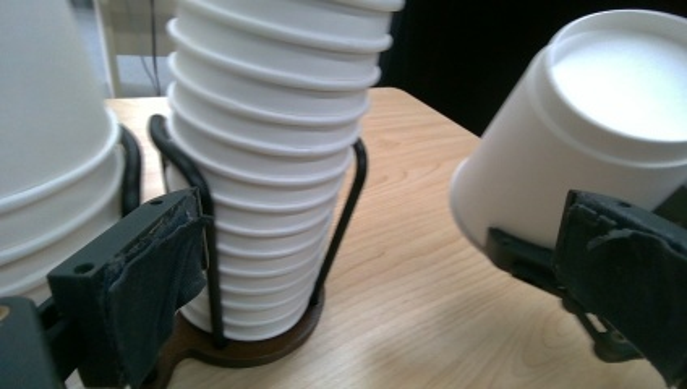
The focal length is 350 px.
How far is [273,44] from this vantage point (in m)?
0.113

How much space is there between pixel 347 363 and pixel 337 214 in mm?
146

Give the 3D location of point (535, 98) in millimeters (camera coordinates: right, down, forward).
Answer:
(84, -42, 153)

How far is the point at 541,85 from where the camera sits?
150mm

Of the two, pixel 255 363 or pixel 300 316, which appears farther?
pixel 300 316

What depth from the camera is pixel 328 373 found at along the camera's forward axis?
0.214 meters

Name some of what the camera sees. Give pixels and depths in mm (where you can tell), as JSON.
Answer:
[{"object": "single white cup", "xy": [585, 122], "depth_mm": 137}, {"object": "black wire holder", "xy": [245, 344]}]

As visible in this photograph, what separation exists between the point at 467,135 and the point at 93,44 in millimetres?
2579

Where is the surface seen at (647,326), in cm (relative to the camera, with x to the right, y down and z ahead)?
(5.9, 2.6, 6.8)

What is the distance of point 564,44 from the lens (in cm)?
15.7

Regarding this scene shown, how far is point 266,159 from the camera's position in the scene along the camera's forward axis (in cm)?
13.6

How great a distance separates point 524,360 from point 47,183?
289mm

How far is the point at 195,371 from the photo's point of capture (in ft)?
0.653

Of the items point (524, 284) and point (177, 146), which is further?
point (524, 284)

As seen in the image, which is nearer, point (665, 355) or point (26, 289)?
point (665, 355)

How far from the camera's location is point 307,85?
4.76 inches

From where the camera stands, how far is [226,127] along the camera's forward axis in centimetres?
12.9

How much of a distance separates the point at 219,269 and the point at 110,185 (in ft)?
0.217
